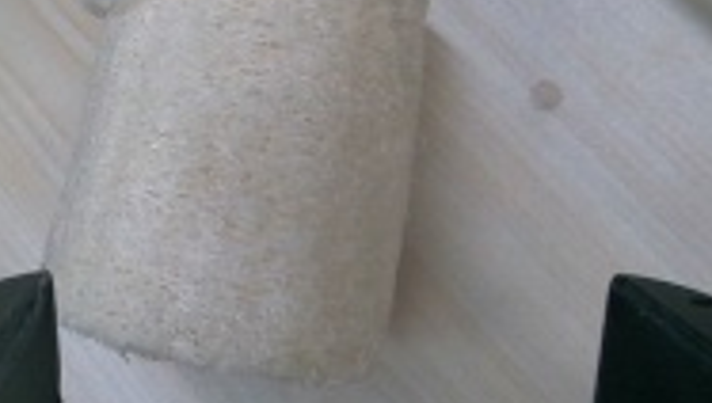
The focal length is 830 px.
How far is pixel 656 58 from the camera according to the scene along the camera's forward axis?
174 mm

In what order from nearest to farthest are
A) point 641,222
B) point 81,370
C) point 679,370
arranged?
point 679,370 → point 641,222 → point 81,370

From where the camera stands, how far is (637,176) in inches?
6.84

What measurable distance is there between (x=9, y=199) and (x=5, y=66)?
0.036 metres

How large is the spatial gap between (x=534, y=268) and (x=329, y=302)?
0.058 metres

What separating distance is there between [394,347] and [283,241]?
6.0 centimetres

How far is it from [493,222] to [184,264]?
75 millimetres

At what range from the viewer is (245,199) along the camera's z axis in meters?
0.133

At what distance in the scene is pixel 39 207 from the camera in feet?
0.695

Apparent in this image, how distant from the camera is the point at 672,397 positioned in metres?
0.087

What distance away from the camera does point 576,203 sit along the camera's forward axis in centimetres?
17.6

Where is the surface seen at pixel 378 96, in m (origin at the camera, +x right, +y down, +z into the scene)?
(0.003, -0.017, 0.144)

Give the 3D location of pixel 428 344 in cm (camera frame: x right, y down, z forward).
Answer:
(1.5, 3.1, 18.3)

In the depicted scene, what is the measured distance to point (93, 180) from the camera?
0.455 feet

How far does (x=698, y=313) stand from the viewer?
89 mm

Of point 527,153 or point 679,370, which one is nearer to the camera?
point 679,370

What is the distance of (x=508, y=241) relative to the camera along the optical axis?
0.589ft

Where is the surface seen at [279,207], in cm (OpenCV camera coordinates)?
(-1.3, 0.1, 13.4)

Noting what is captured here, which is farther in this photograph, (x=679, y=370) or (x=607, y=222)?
(x=607, y=222)

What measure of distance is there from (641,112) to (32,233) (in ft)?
0.490

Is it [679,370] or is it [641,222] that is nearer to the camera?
[679,370]

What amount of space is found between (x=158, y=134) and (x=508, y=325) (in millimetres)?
86

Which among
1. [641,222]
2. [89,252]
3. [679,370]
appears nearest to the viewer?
[679,370]
